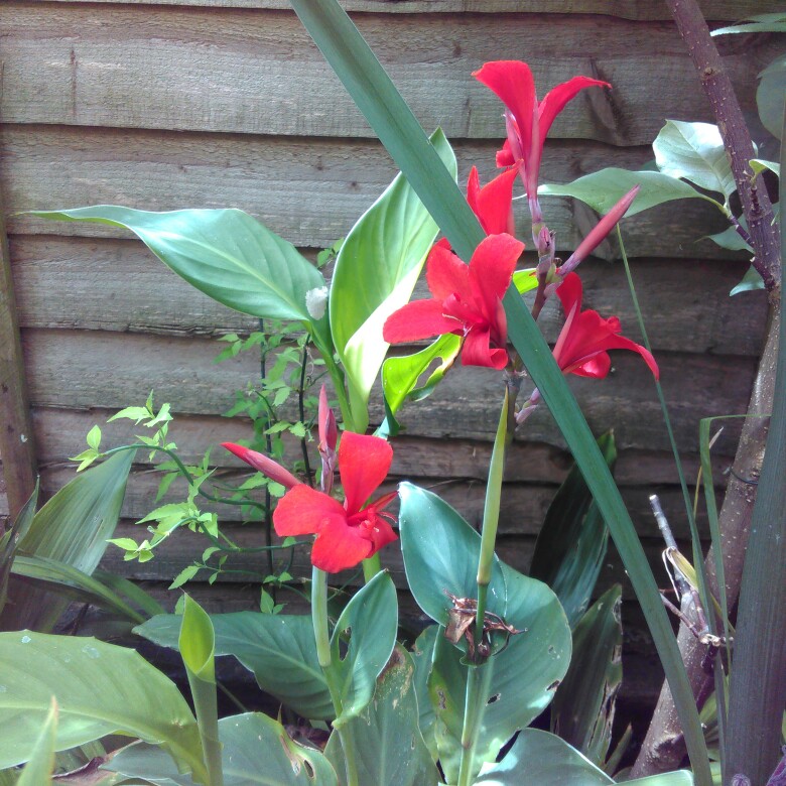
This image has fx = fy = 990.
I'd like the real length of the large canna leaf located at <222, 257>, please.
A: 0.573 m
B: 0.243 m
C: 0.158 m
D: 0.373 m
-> D
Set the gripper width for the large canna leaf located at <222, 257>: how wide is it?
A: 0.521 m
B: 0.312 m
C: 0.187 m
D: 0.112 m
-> D
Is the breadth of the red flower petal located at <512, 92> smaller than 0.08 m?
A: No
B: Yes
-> B
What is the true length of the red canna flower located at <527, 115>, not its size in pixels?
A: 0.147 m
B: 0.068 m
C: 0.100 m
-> A
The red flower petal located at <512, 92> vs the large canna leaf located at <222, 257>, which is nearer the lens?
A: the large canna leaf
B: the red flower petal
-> B
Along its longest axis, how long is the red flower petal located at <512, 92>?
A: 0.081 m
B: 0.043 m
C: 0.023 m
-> A
